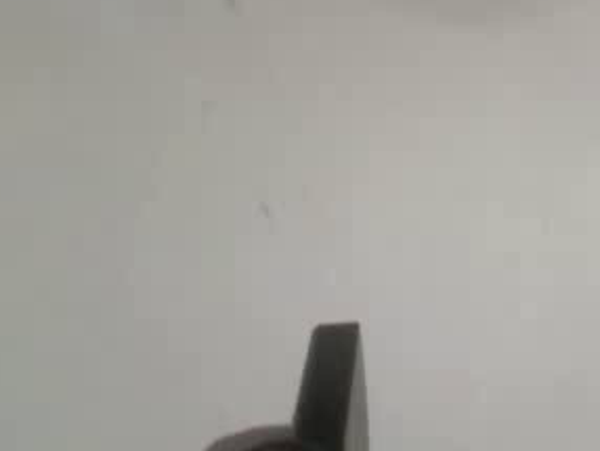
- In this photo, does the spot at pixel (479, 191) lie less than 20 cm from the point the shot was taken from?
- no
